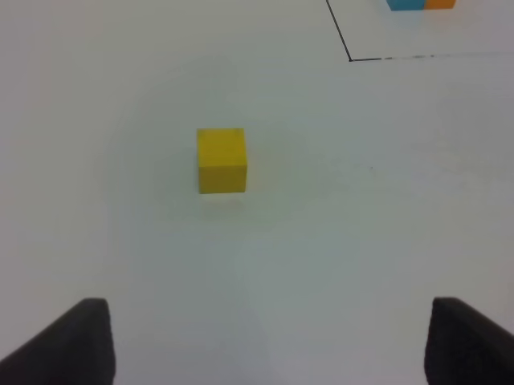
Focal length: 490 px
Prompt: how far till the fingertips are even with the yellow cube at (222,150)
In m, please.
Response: approx. 0.266 m

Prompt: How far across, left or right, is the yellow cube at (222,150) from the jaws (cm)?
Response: 3.3 cm left

